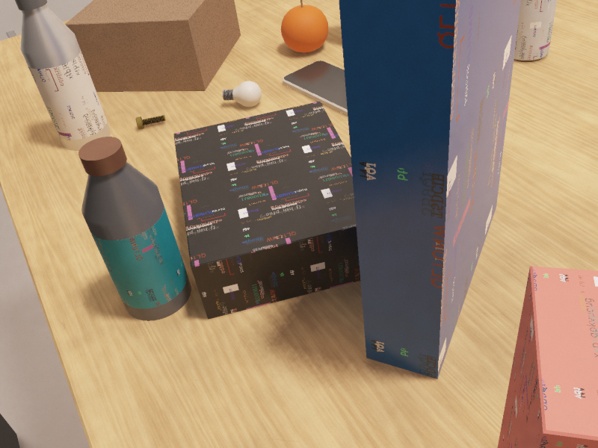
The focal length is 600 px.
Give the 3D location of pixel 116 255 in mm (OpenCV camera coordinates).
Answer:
(-136, 24, 447)

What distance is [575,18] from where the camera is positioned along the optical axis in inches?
32.58

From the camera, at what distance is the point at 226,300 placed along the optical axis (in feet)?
1.568

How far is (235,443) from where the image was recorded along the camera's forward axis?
0.400m

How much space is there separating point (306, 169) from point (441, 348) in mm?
200

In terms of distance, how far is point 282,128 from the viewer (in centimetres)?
58.2

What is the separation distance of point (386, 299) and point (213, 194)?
0.196 m

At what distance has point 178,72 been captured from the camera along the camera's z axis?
0.784 meters

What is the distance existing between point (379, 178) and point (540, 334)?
0.455 feet

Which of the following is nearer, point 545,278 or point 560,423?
point 560,423

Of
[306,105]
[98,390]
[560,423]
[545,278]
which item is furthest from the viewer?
[306,105]

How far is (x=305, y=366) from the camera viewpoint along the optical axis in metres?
0.441

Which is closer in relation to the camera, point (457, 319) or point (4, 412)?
point (457, 319)

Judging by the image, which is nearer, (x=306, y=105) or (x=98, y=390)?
(x=98, y=390)

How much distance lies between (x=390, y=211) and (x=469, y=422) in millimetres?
158

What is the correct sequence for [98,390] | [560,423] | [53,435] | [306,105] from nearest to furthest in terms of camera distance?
[560,423], [98,390], [306,105], [53,435]

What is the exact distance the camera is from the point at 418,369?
16.57 inches

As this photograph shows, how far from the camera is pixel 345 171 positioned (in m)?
0.517

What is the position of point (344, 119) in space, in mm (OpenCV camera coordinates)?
(53, -121, 697)

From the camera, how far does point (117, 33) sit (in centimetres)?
76.4

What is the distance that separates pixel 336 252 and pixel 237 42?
537mm

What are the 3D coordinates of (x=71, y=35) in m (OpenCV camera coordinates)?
(-0.248, -0.206, 0.656)

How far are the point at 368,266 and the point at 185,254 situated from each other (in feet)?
0.753
